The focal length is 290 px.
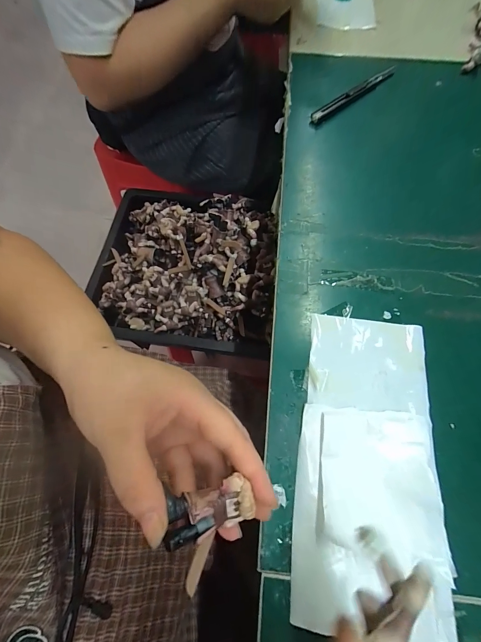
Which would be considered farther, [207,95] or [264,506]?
[207,95]

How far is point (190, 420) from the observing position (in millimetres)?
172

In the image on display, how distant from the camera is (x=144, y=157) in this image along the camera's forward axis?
0.641 meters

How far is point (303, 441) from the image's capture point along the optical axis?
226mm

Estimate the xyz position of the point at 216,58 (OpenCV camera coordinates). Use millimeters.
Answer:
(-44, -472, 522)

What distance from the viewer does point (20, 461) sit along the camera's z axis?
0.176 m

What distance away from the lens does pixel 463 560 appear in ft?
0.648

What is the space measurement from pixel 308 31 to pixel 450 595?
0.689 metres

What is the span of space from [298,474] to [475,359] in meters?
0.186

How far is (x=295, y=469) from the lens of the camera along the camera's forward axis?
0.221 m

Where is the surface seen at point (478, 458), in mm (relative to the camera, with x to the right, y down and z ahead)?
(183, 105, 223)

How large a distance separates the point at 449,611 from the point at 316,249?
0.948ft

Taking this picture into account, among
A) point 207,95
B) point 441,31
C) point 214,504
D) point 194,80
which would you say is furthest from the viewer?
point 441,31

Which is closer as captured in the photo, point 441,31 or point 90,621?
point 90,621

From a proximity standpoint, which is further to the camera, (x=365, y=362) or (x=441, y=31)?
(x=441, y=31)

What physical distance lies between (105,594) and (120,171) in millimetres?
837

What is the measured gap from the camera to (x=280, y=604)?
190 millimetres

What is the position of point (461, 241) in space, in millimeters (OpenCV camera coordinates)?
(228, -82, 300)

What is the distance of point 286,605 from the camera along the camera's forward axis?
19.0 cm

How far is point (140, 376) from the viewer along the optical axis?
18.2 centimetres

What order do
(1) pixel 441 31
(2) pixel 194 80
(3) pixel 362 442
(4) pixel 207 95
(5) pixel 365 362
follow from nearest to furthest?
(3) pixel 362 442 → (5) pixel 365 362 → (2) pixel 194 80 → (4) pixel 207 95 → (1) pixel 441 31

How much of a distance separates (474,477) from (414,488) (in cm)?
5.6

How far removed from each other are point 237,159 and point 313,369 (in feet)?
1.819
